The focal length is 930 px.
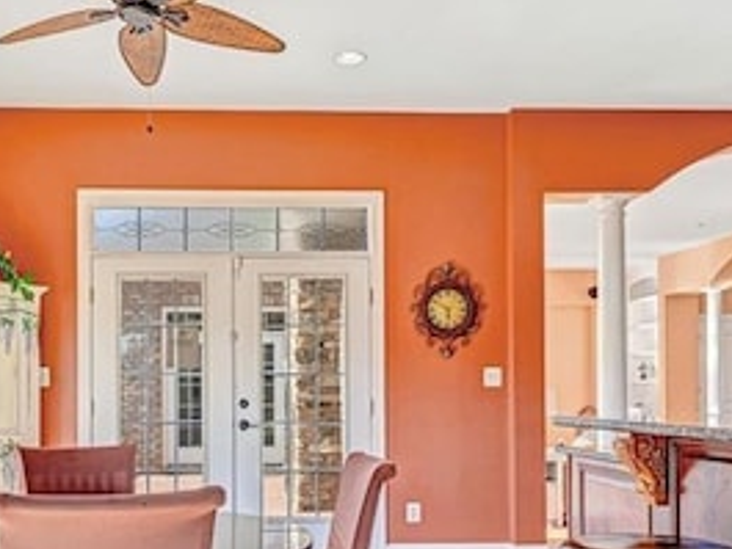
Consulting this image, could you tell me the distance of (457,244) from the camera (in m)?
5.86

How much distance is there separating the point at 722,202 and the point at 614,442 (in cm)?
647

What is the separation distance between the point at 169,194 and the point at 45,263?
0.86m

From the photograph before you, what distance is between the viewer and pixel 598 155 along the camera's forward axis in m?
5.91

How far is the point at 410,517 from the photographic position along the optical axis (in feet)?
18.5

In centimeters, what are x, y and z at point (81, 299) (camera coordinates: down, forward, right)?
(15, 550, -173)

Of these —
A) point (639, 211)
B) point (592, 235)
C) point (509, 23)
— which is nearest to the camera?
point (509, 23)

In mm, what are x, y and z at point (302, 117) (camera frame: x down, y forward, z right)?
(-952, 5798, -409)

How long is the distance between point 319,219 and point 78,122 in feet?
5.17

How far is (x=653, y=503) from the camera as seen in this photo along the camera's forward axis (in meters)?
2.86

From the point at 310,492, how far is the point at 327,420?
460 mm

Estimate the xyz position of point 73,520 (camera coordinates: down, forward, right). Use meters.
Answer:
(0.45, 1.61, -0.53)

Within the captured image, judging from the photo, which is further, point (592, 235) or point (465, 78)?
point (592, 235)

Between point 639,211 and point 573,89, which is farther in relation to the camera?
point 639,211

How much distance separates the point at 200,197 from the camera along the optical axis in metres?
5.67

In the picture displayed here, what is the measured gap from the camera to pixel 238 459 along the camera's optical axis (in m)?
5.63

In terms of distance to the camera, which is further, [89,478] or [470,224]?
[470,224]

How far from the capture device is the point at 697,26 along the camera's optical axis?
15.2ft

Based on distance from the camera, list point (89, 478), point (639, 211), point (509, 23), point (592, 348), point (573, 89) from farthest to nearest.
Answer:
1. point (592, 348)
2. point (639, 211)
3. point (573, 89)
4. point (509, 23)
5. point (89, 478)

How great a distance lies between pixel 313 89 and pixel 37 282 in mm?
1981

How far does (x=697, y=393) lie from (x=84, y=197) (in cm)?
924

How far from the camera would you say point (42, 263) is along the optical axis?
5.46 metres

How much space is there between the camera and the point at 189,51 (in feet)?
15.4
